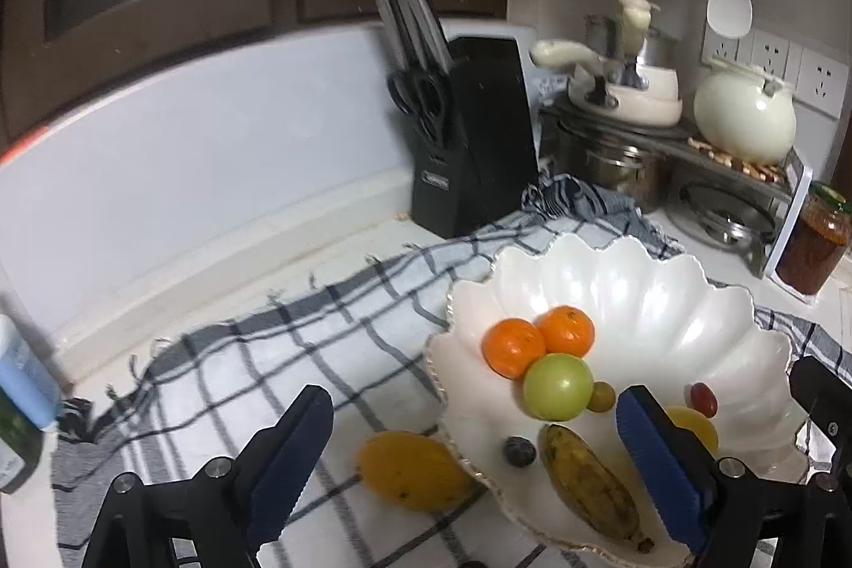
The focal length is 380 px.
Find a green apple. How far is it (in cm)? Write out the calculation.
Position in the image: (558, 387)
Edge pixels: (521, 387), (594, 387)
Size in pixels = 594 - 521 = 73 px
Physical size: about 4.9 cm
Distance from the camera = focal length * physical size / size in pixels = 380 * 4.9 / 73 = 25.5 cm
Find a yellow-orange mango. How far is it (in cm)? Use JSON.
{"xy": [414, 471], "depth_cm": 20.4}
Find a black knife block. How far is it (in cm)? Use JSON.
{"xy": [473, 142], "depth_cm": 38.5}
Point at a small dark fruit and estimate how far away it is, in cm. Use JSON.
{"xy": [519, 451], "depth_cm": 22.7}
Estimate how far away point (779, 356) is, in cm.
23.4
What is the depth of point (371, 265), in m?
0.391
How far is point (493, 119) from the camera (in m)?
0.387
